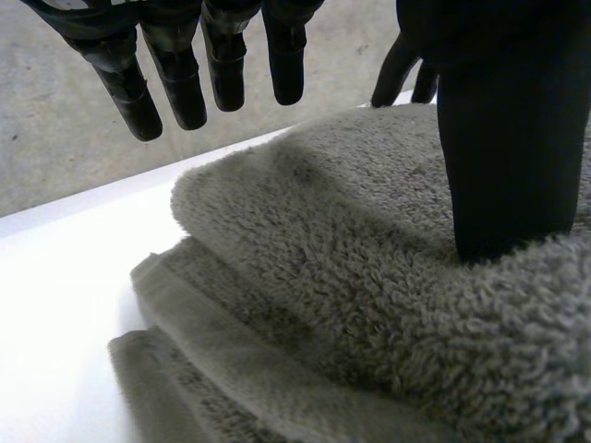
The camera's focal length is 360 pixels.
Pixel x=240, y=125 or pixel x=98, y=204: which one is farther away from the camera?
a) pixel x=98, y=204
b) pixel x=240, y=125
b)

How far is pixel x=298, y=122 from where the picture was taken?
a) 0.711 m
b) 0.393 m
a)

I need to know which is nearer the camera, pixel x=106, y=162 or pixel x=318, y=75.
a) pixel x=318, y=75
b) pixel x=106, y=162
b)

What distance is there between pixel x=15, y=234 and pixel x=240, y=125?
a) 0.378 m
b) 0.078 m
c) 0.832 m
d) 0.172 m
a)

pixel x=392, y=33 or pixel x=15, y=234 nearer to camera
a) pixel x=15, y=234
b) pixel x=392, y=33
a)

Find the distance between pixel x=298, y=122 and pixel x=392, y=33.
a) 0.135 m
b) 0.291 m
b)

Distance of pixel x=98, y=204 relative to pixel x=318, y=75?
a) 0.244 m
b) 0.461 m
b)

